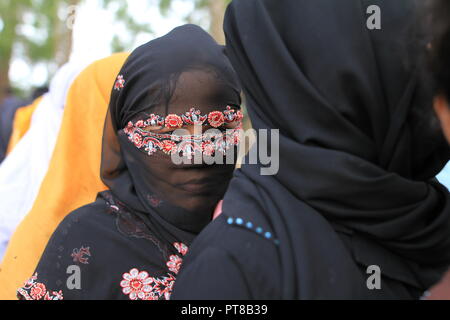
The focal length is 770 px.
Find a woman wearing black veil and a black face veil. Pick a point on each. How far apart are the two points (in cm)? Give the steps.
Woman wearing black veil: at (148, 175), depth ≈ 99.5 cm
Black face veil: at (157, 97), depth ≈ 101.0 cm
Gap across the image ≈ 10.2 cm
Depth gap = 101.0 - 99.5 = 1.5 cm
Total distance = √(gap across the image² + depth gap²) = √(10.2² + 1.5²) = 10.3 cm
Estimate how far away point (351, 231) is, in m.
0.755
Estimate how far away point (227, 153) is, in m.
1.009
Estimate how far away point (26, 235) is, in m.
1.105
